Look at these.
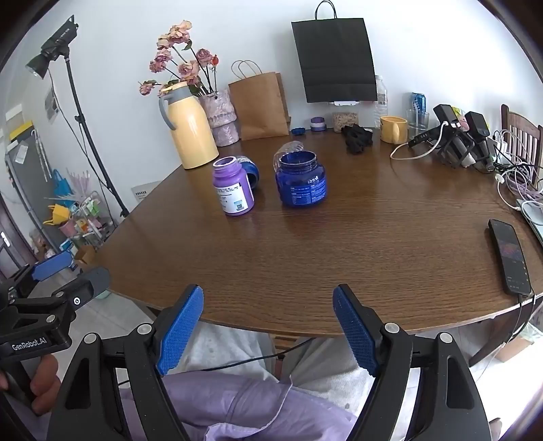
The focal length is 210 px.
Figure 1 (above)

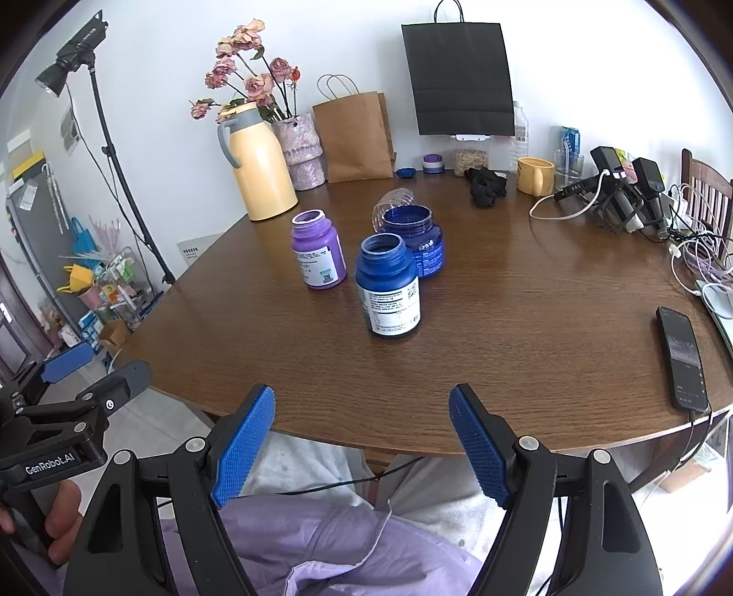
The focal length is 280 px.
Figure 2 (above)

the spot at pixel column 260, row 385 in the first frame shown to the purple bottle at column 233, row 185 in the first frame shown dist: 0.31 m
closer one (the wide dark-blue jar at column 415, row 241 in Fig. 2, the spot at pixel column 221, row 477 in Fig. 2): the spot at pixel column 221, row 477 in Fig. 2
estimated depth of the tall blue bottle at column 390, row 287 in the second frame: 0.26 m
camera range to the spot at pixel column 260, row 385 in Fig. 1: 0.22 m
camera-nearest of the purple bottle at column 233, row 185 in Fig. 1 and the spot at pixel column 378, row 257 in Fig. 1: the spot at pixel column 378, row 257 in Fig. 1
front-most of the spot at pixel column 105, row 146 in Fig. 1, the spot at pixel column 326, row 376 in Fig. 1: the spot at pixel column 326, row 376 in Fig. 1
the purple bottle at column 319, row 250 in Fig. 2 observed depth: 0.35 m
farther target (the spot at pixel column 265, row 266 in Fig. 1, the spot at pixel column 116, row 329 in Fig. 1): the spot at pixel column 116, row 329 in Fig. 1
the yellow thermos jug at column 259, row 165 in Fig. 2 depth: 0.58 m
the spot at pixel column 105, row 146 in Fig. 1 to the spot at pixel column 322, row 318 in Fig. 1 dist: 1.64 m
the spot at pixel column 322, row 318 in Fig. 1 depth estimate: 0.21 m
